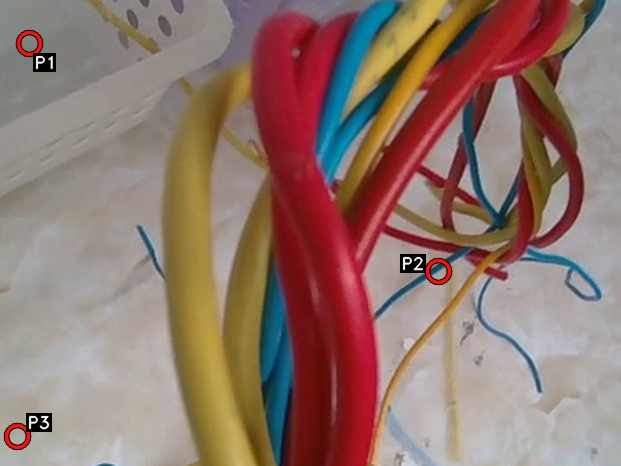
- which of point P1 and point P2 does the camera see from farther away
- point P2
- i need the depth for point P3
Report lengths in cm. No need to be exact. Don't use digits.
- twenty-four centimetres
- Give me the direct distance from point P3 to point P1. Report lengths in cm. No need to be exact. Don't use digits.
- seventeen centimetres
